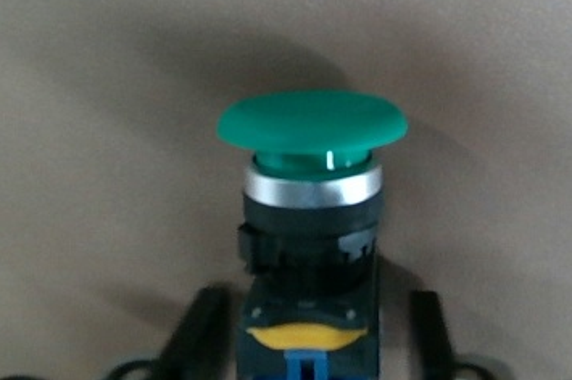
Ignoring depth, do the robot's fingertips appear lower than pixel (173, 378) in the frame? no
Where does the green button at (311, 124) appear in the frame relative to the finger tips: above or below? above
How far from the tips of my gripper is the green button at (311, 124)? approx 0.068m
